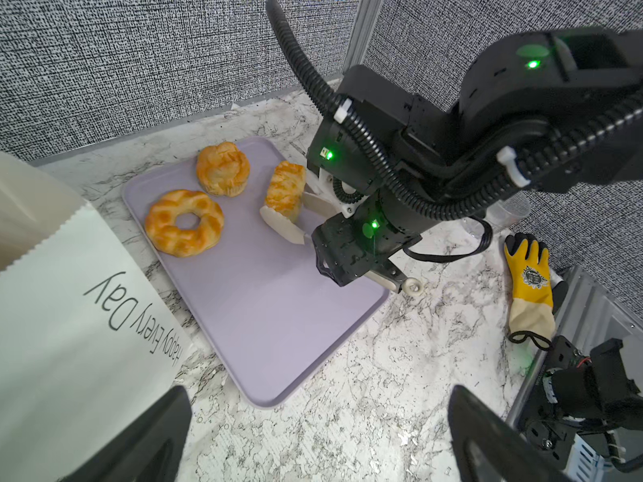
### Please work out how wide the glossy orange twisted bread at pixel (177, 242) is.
Something like 10.2 centimetres.

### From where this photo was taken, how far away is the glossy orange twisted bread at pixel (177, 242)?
Somewhere near 36.9 centimetres.

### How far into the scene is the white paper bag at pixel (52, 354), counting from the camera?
Close to 12.6 centimetres.

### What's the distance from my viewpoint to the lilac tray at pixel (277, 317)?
The depth is 37.6 centimetres.

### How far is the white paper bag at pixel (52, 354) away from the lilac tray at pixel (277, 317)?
About 26.4 centimetres apart.

